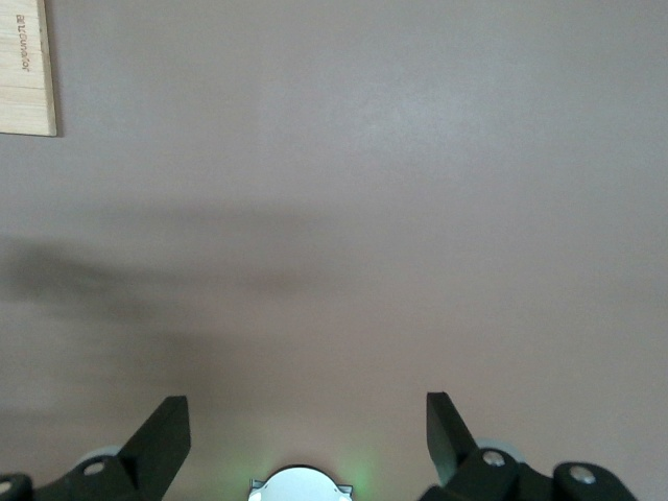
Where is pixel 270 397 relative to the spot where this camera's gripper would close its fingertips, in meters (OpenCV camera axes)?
(-0.100, 0.185, 0.515)

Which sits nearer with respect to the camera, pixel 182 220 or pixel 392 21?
pixel 392 21

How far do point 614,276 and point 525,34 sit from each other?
388 millimetres

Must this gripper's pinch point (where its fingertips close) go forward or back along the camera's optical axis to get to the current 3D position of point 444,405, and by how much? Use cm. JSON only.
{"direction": "back", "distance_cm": 3.0}

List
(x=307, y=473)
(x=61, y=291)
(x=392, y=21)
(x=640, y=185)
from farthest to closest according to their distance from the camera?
(x=307, y=473) → (x=61, y=291) → (x=640, y=185) → (x=392, y=21)

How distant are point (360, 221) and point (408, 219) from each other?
0.238 feet

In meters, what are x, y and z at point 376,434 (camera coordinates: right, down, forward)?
(0.068, 0.315, 0.694)

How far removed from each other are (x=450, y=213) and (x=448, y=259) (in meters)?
0.071

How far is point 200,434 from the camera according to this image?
2.282 feet

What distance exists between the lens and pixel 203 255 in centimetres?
62.5

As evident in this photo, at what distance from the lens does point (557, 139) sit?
58.4 centimetres

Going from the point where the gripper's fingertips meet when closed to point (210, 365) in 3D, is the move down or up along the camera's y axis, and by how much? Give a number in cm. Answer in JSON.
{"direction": "down", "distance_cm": 12.9}

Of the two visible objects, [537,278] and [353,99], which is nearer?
[353,99]

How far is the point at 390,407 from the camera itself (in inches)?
26.86

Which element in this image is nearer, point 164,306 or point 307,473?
point 164,306

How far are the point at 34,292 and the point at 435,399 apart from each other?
28.06 inches

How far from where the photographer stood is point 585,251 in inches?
24.42

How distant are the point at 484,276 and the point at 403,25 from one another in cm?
38.4

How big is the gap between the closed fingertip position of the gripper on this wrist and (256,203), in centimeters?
47.7

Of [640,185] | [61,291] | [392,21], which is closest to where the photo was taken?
[392,21]

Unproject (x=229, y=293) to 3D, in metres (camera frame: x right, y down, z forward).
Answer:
(-0.170, 0.066, 0.639)

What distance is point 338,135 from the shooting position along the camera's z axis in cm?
58.6

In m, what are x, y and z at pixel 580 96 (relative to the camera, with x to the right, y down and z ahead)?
(0.348, -0.222, 0.570)

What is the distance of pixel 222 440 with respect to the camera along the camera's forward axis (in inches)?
27.50

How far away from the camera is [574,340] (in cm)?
65.3

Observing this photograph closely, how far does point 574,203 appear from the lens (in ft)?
1.982

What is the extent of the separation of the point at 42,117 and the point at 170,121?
0.587ft
